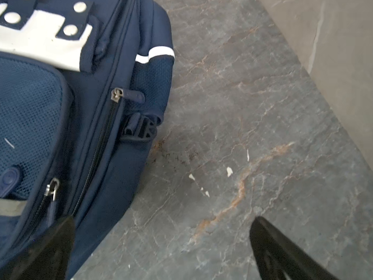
(1) Left or right of the gripper: the zip slider at [117, 94]?
Solution: Left.
(2) Move the jaws to point at the student bag at [0, 100]: how far each way?
Solution: Left 13.2 centimeters and up 3.6 centimeters.
(3) How much further along its pointing direction must the tool tip go to reach the level of the student bag at [0, 100]?
Solution: About 7.8 centimeters.
(4) Give the up/down error between the gripper's forward axis and the zip slider at [117, 94], measured in the wrist camera view.
Solution: Up 2.7 centimeters.
